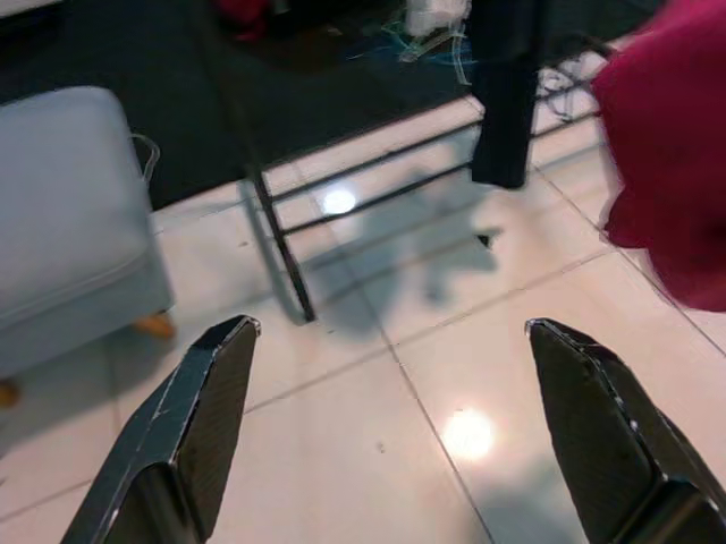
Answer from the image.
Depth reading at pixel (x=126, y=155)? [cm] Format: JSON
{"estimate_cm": 85.0}
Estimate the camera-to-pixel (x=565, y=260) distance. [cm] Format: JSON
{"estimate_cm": 98.4}
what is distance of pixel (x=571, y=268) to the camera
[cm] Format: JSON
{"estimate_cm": 97.2}
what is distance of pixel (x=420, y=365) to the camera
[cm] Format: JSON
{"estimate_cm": 88.1}
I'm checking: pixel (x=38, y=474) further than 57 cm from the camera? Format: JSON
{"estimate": true}
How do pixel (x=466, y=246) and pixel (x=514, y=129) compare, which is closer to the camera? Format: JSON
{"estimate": "pixel (x=514, y=129)"}
